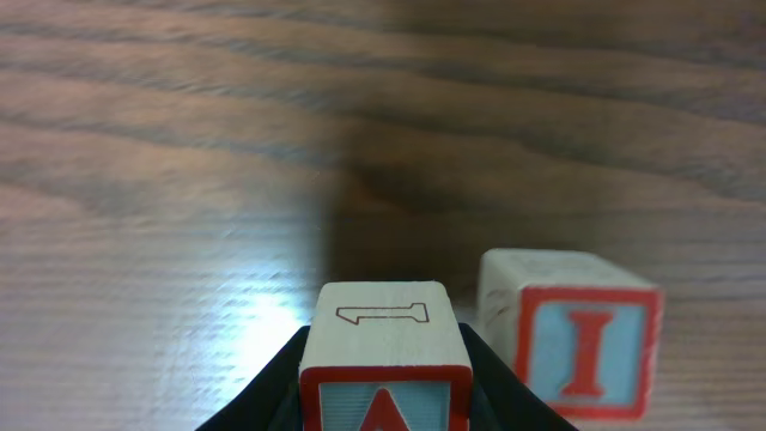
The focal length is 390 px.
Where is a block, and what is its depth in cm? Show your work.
Location: (387, 375)
Endpoints: (303, 356), (467, 356)
Size in pixels = 467 - 303 = 164 px
Actual size ~ 3.0 cm
Depth = focal length * actual size / size in pixels = 390 * 3.0 / 164 = 7.1 cm
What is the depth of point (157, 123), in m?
0.107
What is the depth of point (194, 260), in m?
0.112
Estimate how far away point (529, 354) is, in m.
0.081
